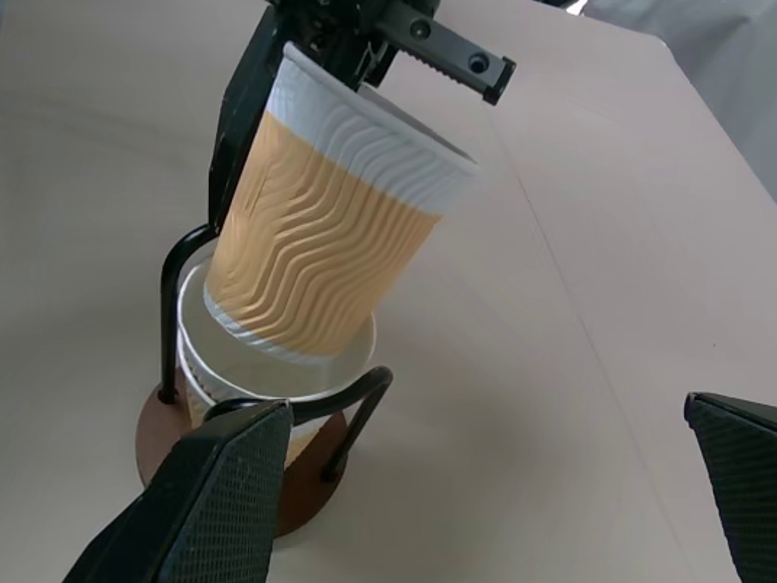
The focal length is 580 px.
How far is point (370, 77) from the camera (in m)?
0.19
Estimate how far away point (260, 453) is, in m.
0.09
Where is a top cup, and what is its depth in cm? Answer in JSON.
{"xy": [345, 186], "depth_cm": 16.3}
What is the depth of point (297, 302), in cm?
18.5
